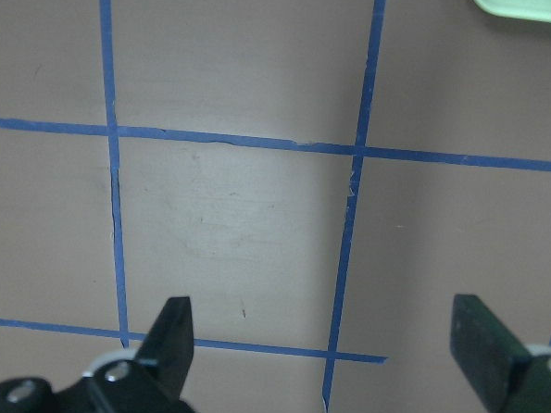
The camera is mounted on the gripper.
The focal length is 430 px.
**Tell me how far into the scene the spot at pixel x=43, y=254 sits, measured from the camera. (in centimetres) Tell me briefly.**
The z-distance from the camera to the spot at pixel x=43, y=254 is 47.3 centimetres.

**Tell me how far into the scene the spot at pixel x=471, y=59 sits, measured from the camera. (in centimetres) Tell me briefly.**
The z-distance from the camera to the spot at pixel x=471, y=59 is 37.3 centimetres.

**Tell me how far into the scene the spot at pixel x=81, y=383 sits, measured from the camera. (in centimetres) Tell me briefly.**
The z-distance from the camera to the spot at pixel x=81, y=383 is 10.5 centimetres.

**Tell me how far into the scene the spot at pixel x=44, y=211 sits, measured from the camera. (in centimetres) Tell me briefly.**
The z-distance from the camera to the spot at pixel x=44, y=211 is 45.6 centimetres.

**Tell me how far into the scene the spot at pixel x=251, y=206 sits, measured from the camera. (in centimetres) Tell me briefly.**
The z-distance from the camera to the spot at pixel x=251, y=206 is 43.5 centimetres.

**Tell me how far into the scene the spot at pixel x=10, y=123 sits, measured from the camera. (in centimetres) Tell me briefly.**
The z-distance from the camera to the spot at pixel x=10, y=123 is 42.7 centimetres.

